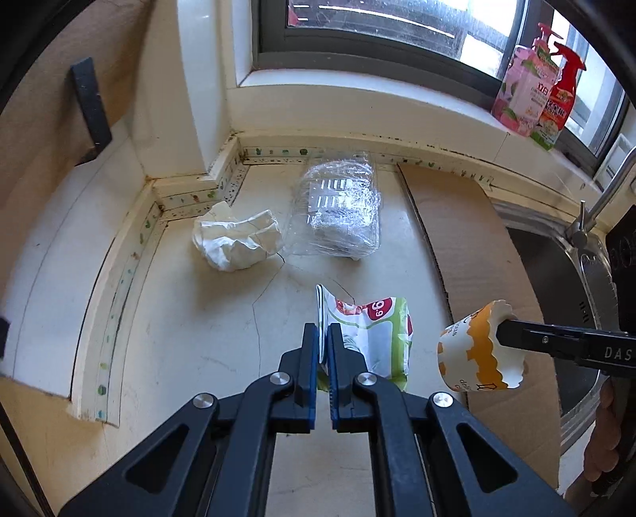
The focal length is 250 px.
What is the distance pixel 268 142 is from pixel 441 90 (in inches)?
13.24

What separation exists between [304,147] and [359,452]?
36.4cm

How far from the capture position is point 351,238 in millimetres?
213

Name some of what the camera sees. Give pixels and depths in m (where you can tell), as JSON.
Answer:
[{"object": "crumpled white paper wad", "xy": [234, 241], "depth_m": 0.201}, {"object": "paper cup", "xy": [475, 354], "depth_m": 0.119}, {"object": "cream counter", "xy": [190, 338], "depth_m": 0.191}, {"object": "red spray bottle", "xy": [560, 92]}, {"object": "crushed clear plastic bottle", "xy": [338, 207]}, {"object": "glossy green-and-white wrapper", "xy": [371, 338], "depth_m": 0.131}]

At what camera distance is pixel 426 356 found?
0.20 m

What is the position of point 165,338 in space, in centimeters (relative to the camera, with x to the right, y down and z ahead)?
(-13.8, 6.3, 18.7)

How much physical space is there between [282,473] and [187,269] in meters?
0.21

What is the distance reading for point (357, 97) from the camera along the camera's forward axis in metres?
0.27

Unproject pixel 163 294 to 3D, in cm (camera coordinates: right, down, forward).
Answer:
(-15.2, 2.4, 21.1)

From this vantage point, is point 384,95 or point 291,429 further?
point 384,95

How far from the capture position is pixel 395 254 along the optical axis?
0.829ft

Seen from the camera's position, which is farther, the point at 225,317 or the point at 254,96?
the point at 254,96

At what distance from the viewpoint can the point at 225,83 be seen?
232 millimetres

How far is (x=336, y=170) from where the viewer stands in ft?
0.84

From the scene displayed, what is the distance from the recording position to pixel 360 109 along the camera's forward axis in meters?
0.28

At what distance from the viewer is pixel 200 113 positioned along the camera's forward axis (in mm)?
198

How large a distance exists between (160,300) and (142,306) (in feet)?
0.07

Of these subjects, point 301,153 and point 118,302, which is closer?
point 118,302
